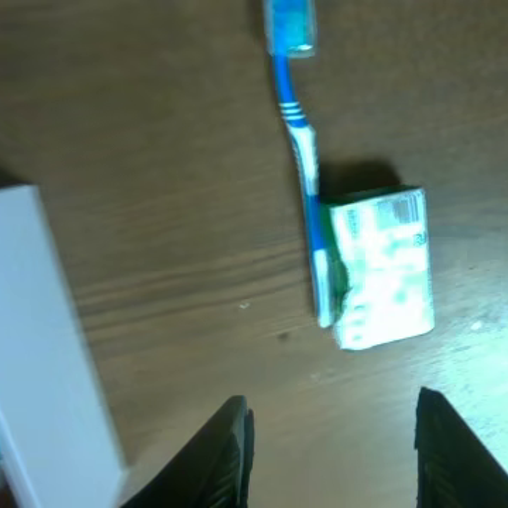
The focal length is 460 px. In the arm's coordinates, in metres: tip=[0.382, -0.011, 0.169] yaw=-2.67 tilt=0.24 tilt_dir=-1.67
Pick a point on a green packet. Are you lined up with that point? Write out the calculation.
Green packet: pixel (374, 219)
Spot straight below the gripper: (277, 244)
Error right in the image ~ 0.049 m
Error up in the image ~ 0.019 m
Image right, in the arm's axes = (cos(yaw), sin(yaw)) = (cos(-2.67), sin(-2.67)) = (-0.891, -0.454)
Image up, in the arm's axes = (-sin(yaw), cos(yaw)) = (0.454, -0.891)
Move = error right * image right + error up * image up = 0.049 * (-0.891, -0.454) + 0.019 * (0.454, -0.891) = (-0.035, -0.039) m
Target = tip + move = (0.382, -0.011) + (-0.035, -0.039) = (0.347, -0.050) m
Distance to move = sqrt((-0.035)**2 + (-0.039)**2) = 0.052 m
Lined up (within 0.02 m)? 0.052 >= 0.02, so no
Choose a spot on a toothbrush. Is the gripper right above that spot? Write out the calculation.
Toothbrush: pixel (281, 35)
Spot straight below the gripper: (277, 244)
Error right in the image ~ 0.003 m
Error up in the image ~ 0.111 m
Image right, in the arm's axes = (cos(yaw), sin(yaw)) = (cos(-2.67), sin(-2.67)) = (-0.891, -0.454)
Image up, in the arm's axes = (-sin(yaw), cos(yaw)) = (0.454, -0.891)
Move = error right * image right + error up * image up = 0.003 * (-0.891, -0.454) + 0.111 * (0.454, -0.891) = (0.048, -0.100) m
Target = tip + move = (0.382, -0.011) + (0.048, -0.100) = (0.430, -0.111) m
Distance to move = sqrt(0.048**2 + (-0.100)**2) = 0.111 m
Lined up (within 0.02 m)? 0.111 >= 0.02, so no
